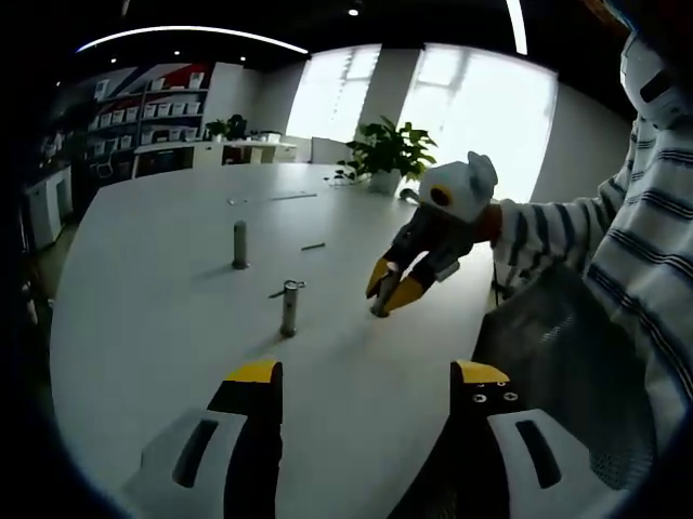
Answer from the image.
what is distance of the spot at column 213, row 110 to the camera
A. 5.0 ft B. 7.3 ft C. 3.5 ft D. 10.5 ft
D
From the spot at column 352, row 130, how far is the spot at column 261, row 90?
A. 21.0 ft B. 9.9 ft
B
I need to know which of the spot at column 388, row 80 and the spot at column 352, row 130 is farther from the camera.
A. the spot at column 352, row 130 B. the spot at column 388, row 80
A
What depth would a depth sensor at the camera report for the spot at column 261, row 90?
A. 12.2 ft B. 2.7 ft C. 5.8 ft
A
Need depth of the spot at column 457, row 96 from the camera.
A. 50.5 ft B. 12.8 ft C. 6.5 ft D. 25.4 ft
C
